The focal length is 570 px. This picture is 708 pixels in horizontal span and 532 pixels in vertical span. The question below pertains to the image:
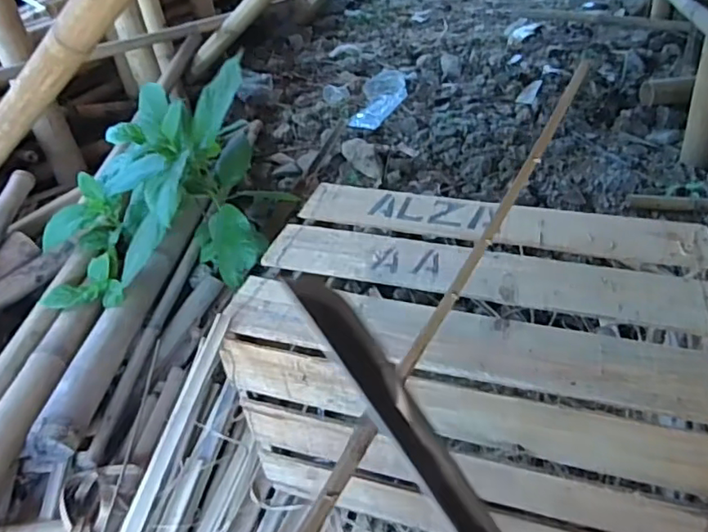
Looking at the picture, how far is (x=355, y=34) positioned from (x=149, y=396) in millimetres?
1953

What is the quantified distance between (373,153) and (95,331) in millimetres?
866

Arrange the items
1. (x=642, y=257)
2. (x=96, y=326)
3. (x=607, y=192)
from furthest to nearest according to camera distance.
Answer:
1. (x=607, y=192)
2. (x=96, y=326)
3. (x=642, y=257)

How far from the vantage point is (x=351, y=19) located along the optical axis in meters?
2.553

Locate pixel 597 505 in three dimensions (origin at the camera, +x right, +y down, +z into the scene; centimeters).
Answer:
(28.2, 27.2, 67.3)

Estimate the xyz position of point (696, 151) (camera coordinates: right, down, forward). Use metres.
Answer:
(0.912, -0.304, 1.442)

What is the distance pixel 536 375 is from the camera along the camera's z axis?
61.2 cm

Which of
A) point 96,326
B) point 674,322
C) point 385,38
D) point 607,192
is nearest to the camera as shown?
point 674,322

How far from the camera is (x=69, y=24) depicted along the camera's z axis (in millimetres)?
819

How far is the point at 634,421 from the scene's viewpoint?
0.573m

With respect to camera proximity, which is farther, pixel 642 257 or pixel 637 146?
pixel 637 146

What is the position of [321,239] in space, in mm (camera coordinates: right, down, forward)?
(-46, -42, 834)

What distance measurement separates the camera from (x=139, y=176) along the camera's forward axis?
119.1 cm

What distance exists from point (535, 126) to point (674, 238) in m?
1.049

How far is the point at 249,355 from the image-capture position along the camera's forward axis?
73.9 cm

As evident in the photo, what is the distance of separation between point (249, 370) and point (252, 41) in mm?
2050

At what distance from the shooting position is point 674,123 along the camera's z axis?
1620mm

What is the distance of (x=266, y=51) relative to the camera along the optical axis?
2.323m

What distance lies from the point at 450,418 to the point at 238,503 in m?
0.446

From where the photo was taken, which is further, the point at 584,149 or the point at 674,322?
the point at 584,149

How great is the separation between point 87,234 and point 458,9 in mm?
2133

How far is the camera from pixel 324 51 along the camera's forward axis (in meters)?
2.270

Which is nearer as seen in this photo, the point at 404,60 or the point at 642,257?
the point at 642,257
